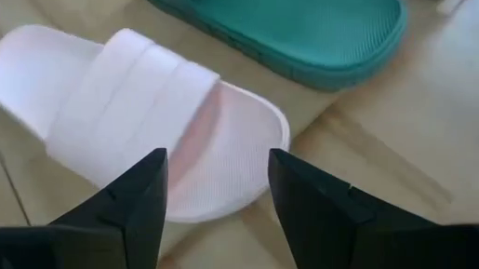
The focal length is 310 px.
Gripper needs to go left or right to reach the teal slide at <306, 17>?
right
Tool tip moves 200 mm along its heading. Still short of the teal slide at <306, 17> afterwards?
no
